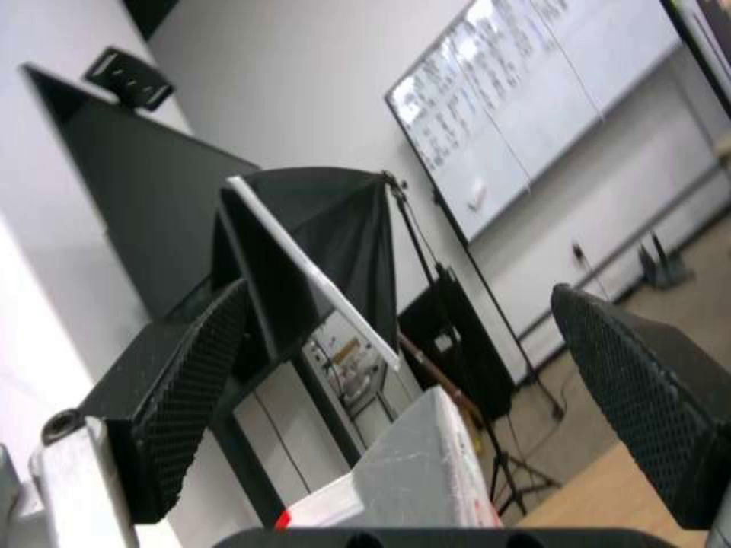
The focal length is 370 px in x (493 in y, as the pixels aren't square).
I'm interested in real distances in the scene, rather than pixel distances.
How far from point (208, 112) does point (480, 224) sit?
2.10 meters

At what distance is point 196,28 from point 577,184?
9.611 feet

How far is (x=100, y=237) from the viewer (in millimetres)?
900

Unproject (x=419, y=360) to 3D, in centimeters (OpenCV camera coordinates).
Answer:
(39.3, 45.3, 271.3)

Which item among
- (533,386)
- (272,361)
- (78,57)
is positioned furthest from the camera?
(533,386)

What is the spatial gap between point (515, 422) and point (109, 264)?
2371mm

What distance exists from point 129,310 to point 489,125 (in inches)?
82.50

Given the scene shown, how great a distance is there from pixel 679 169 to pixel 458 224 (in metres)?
1.60

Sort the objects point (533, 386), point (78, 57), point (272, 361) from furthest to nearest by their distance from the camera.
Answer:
1. point (533, 386)
2. point (78, 57)
3. point (272, 361)

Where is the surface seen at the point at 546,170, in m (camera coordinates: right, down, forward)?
(1.120, -0.501, 2.285)

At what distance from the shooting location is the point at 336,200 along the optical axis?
122.0 cm

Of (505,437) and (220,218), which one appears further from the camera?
(505,437)

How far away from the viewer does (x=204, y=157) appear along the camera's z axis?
1094 millimetres

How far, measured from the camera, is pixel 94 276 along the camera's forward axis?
0.83 m

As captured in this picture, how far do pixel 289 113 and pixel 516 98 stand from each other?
61.35 inches

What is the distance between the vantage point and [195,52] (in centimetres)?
278.1

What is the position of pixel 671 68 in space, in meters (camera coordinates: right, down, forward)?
(2.023, -1.046, 2.415)

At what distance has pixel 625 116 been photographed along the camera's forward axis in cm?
251.7

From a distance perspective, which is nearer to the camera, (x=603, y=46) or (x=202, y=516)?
(x=202, y=516)

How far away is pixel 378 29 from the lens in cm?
257.2

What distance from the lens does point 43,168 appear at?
85.3 centimetres

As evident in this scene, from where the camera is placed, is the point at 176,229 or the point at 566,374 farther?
the point at 566,374

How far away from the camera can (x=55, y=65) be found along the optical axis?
41.91 inches
